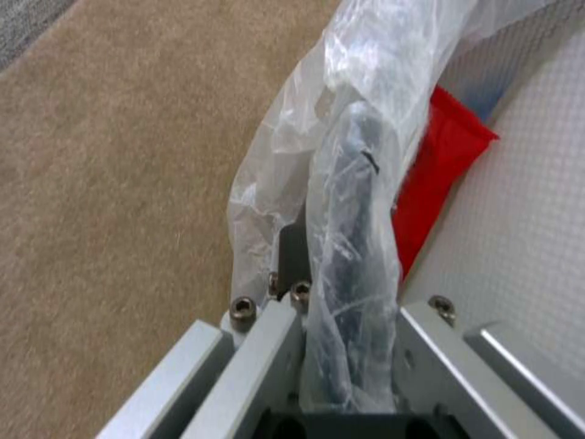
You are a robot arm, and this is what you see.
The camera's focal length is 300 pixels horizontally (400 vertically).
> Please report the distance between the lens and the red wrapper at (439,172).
6.3 inches.
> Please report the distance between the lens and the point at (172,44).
16.8 inches.
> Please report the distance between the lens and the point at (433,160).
6.3 inches.
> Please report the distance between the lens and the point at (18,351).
10.5 inches.
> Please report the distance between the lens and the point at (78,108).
13.9 inches.
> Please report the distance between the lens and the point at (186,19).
17.8 inches.
